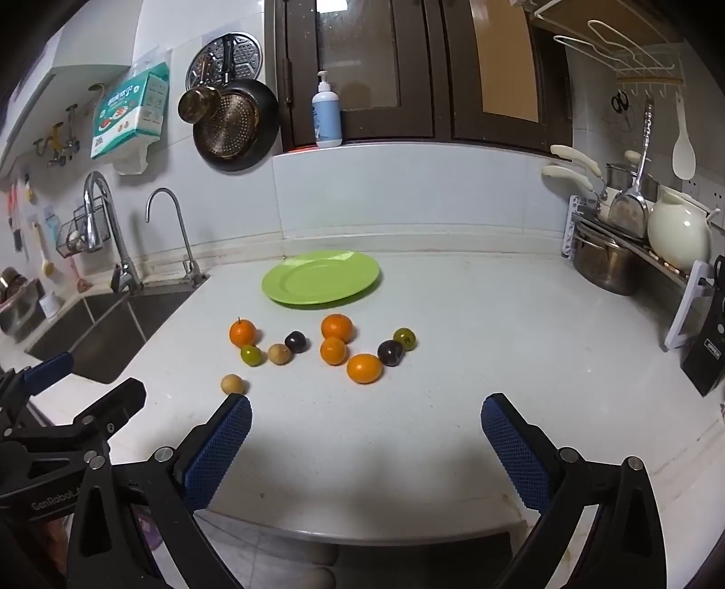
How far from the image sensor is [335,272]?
540 mm

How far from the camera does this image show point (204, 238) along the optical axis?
638mm

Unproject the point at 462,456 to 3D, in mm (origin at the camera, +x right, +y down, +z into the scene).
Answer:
(85, 128, 213)

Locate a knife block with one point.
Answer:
(710, 358)

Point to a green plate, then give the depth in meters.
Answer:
[321,277], 0.522 meters

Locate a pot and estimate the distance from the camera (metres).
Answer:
[601,262], 0.423 metres

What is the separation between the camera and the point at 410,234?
603 mm

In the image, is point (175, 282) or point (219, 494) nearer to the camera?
point (219, 494)

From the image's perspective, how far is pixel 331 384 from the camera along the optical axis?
0.990 ft

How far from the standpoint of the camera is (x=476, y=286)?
473 mm

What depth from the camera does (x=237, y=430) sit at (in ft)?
0.302

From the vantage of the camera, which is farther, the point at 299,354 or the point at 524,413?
the point at 299,354

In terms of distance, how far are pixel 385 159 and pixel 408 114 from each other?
144mm

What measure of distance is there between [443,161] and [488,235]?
0.652ft

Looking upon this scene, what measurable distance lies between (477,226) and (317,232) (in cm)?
37.2

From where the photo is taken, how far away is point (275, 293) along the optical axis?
18.02 inches

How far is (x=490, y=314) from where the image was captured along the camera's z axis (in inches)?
15.62

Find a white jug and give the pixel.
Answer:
(677,236)

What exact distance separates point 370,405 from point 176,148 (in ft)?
2.425

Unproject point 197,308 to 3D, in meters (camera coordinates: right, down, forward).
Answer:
(-0.326, -0.006, 0.470)

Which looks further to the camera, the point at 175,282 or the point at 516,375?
the point at 175,282
